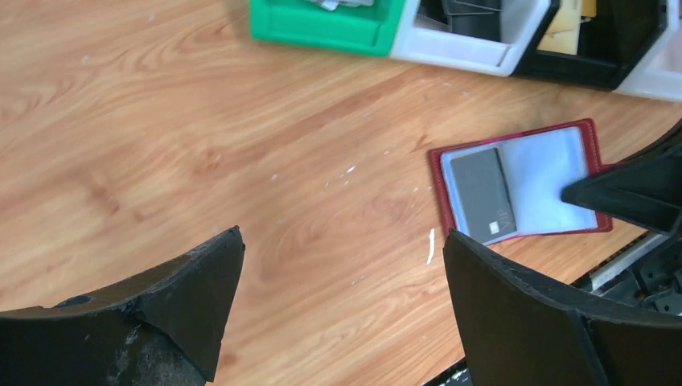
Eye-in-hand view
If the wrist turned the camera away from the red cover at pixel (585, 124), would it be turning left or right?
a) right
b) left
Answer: b
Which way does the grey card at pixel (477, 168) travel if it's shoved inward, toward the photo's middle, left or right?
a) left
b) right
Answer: a
